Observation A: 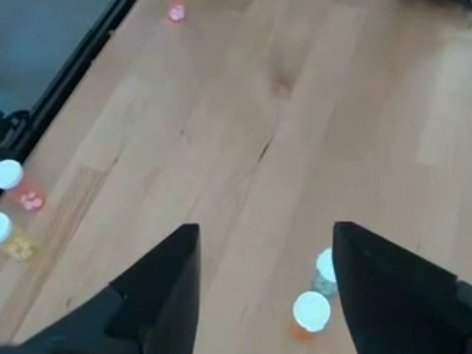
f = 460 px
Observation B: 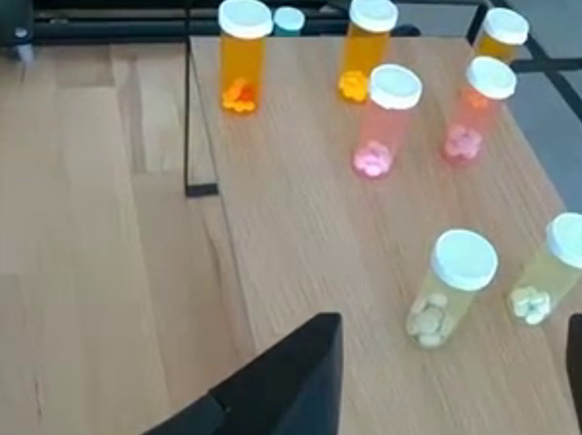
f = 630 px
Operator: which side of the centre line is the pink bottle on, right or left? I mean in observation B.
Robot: right
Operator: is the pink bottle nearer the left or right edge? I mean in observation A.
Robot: left
